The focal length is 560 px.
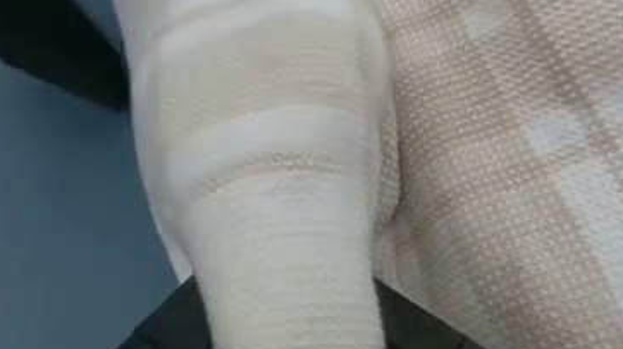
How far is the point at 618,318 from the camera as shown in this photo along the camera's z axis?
0.095 meters

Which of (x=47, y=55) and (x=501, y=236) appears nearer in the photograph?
(x=501, y=236)

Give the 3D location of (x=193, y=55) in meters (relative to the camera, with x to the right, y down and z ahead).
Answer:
(-0.021, -0.021, 0.099)

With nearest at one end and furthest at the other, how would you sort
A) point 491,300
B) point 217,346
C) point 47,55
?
point 217,346 → point 491,300 → point 47,55

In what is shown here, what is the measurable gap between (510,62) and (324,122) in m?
0.042

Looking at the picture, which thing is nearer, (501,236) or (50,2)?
(501,236)

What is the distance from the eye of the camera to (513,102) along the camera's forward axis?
111mm

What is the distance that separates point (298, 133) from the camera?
92 millimetres

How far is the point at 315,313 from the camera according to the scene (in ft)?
0.250

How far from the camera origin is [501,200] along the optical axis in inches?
4.14

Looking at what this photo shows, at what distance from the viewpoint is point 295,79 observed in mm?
98

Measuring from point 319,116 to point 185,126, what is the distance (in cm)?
2.3

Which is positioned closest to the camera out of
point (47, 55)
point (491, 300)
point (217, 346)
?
point (217, 346)

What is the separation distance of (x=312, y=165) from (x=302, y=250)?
0.015 metres

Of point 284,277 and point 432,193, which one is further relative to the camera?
point 432,193

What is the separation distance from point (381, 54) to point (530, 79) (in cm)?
2.9

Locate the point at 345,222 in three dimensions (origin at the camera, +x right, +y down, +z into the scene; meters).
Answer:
(0.005, 0.007, 0.088)

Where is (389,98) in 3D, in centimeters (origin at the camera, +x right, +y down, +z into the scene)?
(1.5, -1.5, 11.8)

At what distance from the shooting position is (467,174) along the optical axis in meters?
0.109

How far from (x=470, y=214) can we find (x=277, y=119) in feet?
0.131

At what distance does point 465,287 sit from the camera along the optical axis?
0.104m

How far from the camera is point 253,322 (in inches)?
2.94
